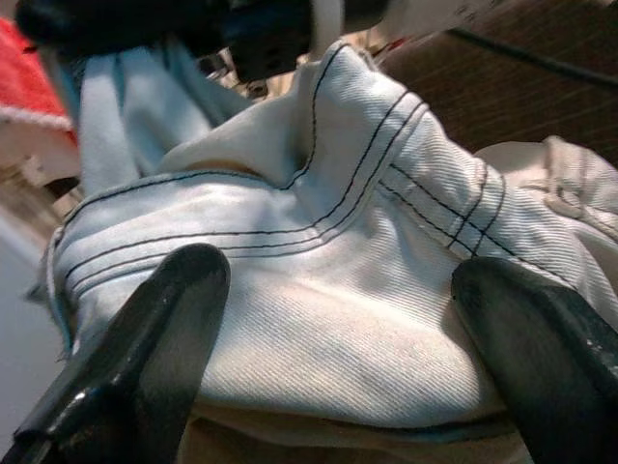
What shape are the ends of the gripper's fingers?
The ends of the fingers are rounded.

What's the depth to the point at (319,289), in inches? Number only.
4.0

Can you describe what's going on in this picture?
Two black gripper fingers reach toward a crumpled, pale fabric item with dark stitching, with a red item and other clutter blurred in the background.

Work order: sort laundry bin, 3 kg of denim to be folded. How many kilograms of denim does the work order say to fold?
The work order says to fold 3 kg of denim.

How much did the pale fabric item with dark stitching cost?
Can't tell from the photo.

